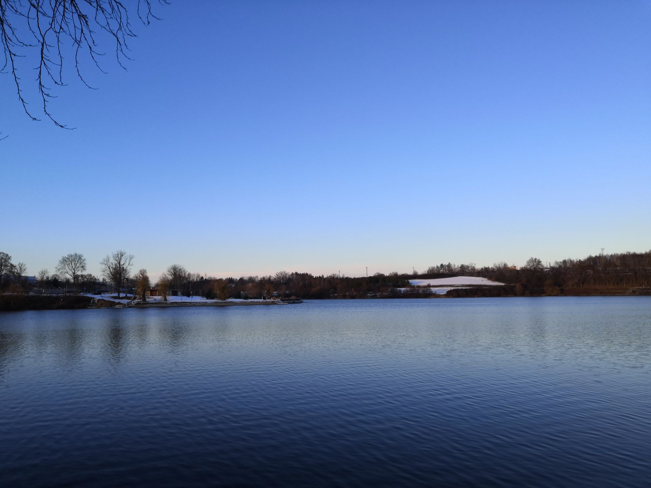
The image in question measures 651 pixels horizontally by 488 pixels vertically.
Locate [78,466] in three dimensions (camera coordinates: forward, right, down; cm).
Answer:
(1017, -566, 510)

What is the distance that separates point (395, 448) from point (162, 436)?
6.28 m

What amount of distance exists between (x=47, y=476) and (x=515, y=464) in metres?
10.3

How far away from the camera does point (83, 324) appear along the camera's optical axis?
5553cm

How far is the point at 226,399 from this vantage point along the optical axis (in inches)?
639

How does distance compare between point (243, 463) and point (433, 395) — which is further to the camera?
point (433, 395)

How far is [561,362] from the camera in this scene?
22547mm

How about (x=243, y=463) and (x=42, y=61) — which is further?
(x=243, y=463)

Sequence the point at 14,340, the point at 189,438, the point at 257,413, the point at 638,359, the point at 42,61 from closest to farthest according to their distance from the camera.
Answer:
1. the point at 42,61
2. the point at 189,438
3. the point at 257,413
4. the point at 638,359
5. the point at 14,340

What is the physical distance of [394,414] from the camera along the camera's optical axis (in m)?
13.9

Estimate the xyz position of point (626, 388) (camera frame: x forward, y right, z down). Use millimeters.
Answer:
(16734, 11321, 5453)

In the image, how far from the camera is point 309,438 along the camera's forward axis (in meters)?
11.8

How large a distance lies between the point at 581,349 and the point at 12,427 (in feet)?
91.2

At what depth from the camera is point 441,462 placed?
1008 centimetres

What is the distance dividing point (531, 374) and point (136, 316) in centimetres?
6913

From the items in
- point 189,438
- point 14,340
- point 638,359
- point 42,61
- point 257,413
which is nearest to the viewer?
point 42,61

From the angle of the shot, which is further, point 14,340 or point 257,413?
point 14,340

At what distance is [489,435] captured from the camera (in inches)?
464

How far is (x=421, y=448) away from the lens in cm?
1093

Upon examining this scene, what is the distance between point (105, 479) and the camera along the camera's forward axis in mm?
9430

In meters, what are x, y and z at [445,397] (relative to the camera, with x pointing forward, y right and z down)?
(16.05, 4.31, 5.52)

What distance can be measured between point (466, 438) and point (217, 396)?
9.31 meters

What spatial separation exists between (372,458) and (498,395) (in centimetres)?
781
